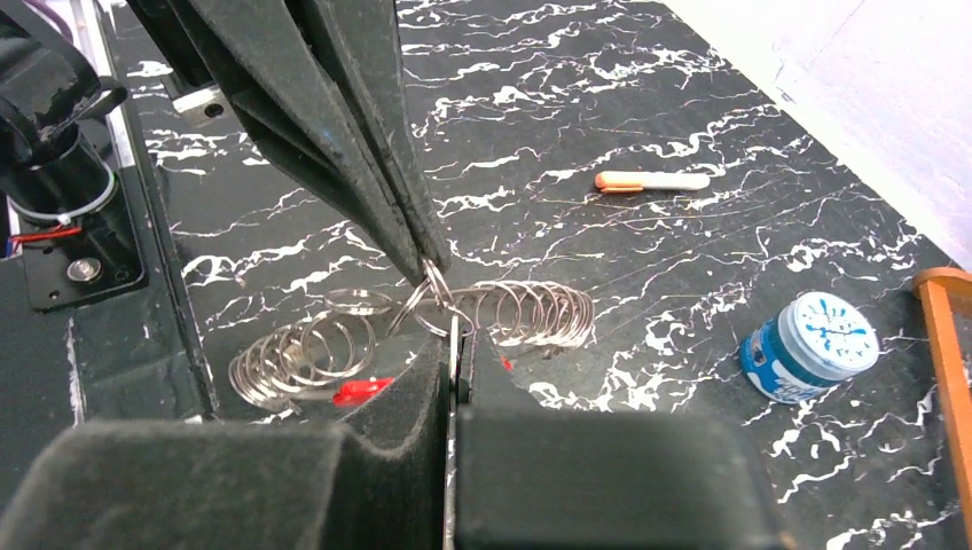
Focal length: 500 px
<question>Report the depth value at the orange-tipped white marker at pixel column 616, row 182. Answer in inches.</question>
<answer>Its depth is about 18.8 inches.</answer>
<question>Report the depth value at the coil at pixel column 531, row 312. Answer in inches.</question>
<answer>Its depth is about 16.3 inches.</answer>
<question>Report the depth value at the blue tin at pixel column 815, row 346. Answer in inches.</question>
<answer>Its depth is about 13.5 inches.</answer>
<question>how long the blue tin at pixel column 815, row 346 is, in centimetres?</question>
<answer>9.0 centimetres.</answer>
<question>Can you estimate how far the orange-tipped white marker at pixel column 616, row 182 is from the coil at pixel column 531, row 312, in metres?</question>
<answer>Looks like 0.161 metres.</answer>
